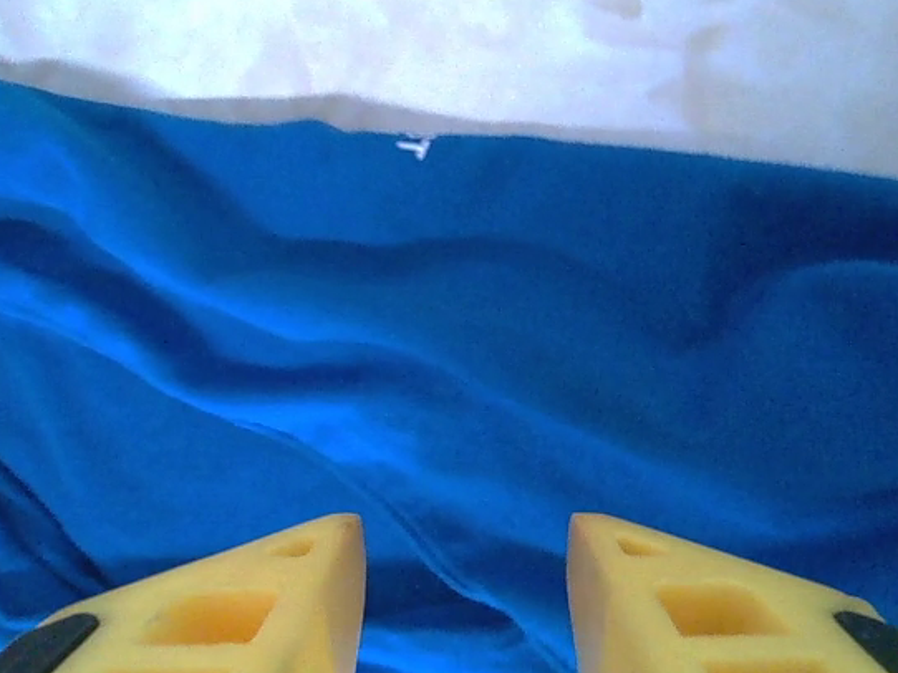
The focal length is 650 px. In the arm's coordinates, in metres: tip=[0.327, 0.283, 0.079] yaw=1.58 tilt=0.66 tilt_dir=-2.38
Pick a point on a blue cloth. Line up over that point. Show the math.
Blue cloth: pixel (214, 335)
Where the gripper would land: (577, 467)
Error right in the picture ~ -0.103 m
Error up in the picture ~ 0.027 m
Picture right, in the arm's axes = (cos(yaw), sin(yaw)) = (cos(1.58), sin(1.58)) = (-0.009, 1.000)
Picture up, in the arm's axes = (-sin(yaw), cos(yaw)) = (-1.000, -0.009)
Move = error right * picture right + error up * picture up = -0.103 * (-0.009, 1.000) + 0.027 * (-1.000, -0.009) = (-0.026, -0.103) m
Target = tip + move = (0.327, 0.283) + (-0.026, -0.103) = (0.301, 0.180) m
Length of the move = sqrt((-0.026)**2 + (-0.103)**2) = 0.106 m
Lined up before the move (within 0.02 m)? 0.106 >= 0.02, so no
